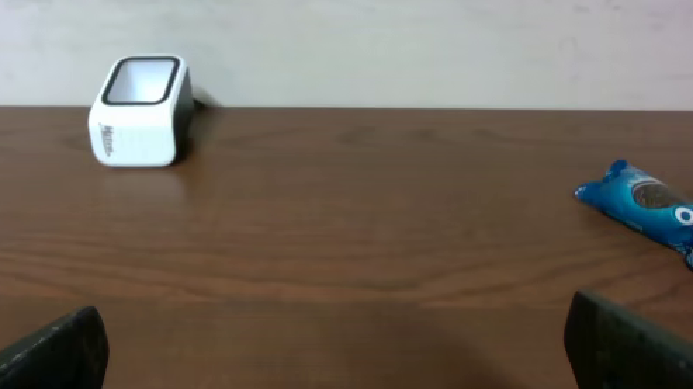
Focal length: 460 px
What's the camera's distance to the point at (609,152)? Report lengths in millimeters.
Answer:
517 mm.
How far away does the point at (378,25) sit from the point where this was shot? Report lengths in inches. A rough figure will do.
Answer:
22 in.
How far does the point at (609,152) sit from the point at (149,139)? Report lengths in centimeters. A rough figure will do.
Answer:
50 cm.
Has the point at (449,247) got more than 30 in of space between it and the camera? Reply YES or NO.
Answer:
NO.
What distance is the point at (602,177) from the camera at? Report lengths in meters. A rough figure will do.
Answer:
0.47 m.
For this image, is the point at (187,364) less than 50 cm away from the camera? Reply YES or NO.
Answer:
YES.
